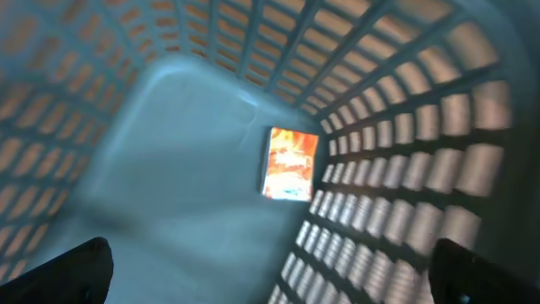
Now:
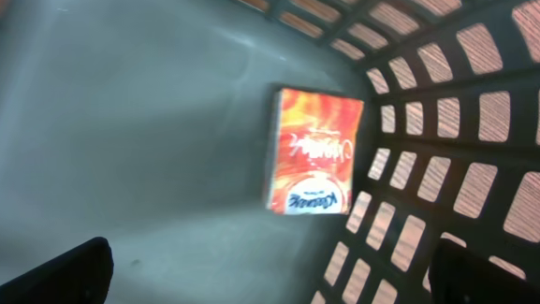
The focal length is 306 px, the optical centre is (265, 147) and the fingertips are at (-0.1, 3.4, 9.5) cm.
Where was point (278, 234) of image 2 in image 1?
[268, 216]
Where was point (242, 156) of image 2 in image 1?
[249, 166]
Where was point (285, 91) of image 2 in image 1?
[274, 128]
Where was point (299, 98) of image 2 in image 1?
[281, 132]
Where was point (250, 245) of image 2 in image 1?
[251, 222]
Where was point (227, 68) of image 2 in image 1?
[242, 117]
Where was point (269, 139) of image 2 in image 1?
[265, 157]
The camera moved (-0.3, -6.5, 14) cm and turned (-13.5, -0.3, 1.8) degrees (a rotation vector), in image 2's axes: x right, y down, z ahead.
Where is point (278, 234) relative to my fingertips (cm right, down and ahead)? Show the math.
Same point in image 1: (268, 216)
Lens distortion: small
Corrected for the turn = (268, 216) rotated by (13.5, 0.3, -1.8) degrees = (271, 143)
Disparity in y = 143 − 234 = -91 px
Pixels from centre = 143 − 147 = -4 px
Depth = (focal length × move down − pixels from centre × move ahead) ÷ disparity = (306 × (-6.5) − (-4) × 14) ÷ (-91) = (-1989 − (-56)) ÷ (-91) = -1933 ÷ (-91) = 21.2 cm
Right of the camera = (x − centre x) × depth ÷ focal length = (278 − 265) × 21.2 ÷ 306 = 0.9 cm
Down from the camera = (y − centre y) × depth ÷ focal length = (234 − 147) × 21.2 ÷ 306 = 6.0 cm
From the fingertips = (right, down, depth) − fingertips = (0.9, 6.0, 21.2) − (-0.1, 3.4, 9.5) = (1.0, 2.6, 11.7) cm
Between the fingers? no
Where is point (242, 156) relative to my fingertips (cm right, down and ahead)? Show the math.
Same point in image 1: (249, 166)
Lens distortion: small
Corrected for the turn = (249, 166) rotated by (13.5, 0.3, -1.8) degrees = (250, 94)
Disparity in y = 94 − 156 = -62 px
Pixels from centre = 94 − 147 = -53 px
Depth = (focal length × move down − pixels from centre × move ahead) ÷ disparity = (306 × (-6.5) − (-53) × 14) ÷ (-62) = (-1989 − (-742)) ÷ (-62) = -1247 ÷ (-62) = 20.1 cm
Right of the camera = (x − centre x) × depth ÷ focal length = (242 − 265) × 20.1 ÷ 306 = -1.5 cm
Down from the camera = (y − centre y) × depth ÷ focal length = (156 − 147) × 20.1 ÷ 306 = 0.6 cm
From the fingertips = (right, down, depth) − fingertips = (-1.5, 0.6, 20.1) − (-0.1, 3.4, 9.5) = (-1.4, -2.8, 10.6) cm
Between the fingers? no
